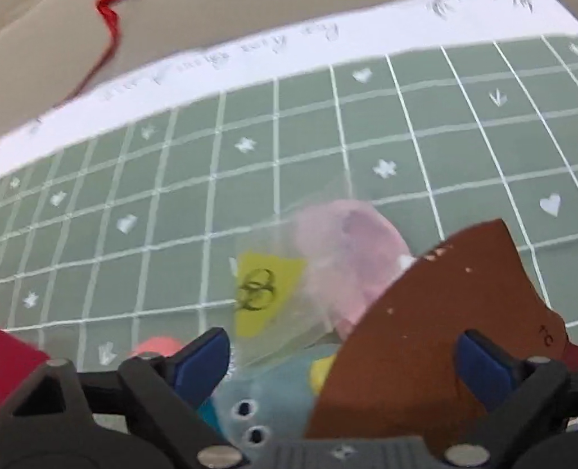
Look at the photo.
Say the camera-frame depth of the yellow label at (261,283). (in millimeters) 201
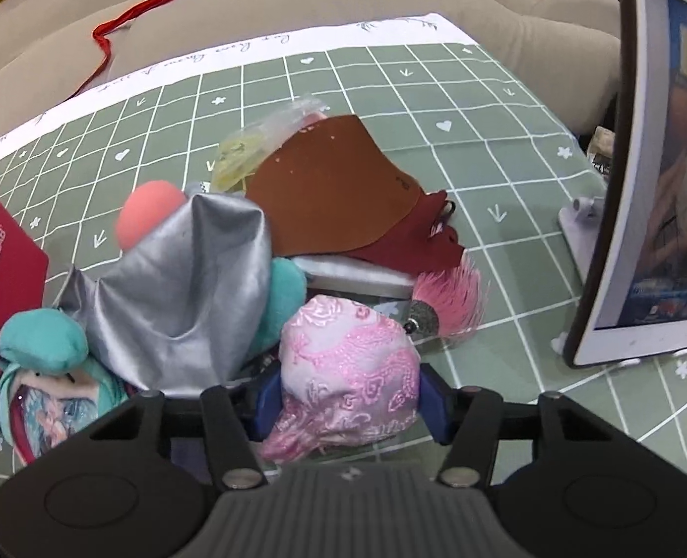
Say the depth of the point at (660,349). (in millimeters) 150
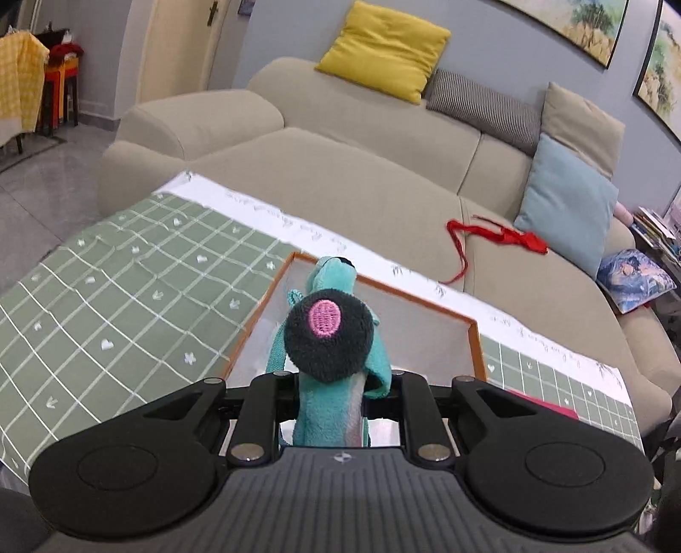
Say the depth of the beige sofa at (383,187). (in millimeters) 838
